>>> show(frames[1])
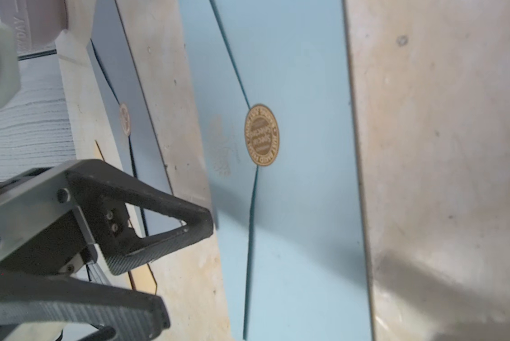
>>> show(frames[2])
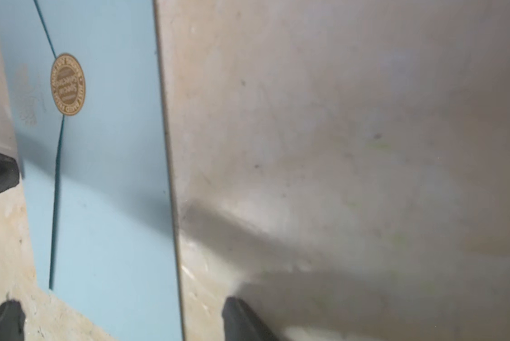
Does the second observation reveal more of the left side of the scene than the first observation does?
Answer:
no
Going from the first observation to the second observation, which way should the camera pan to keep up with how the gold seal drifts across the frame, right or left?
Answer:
left
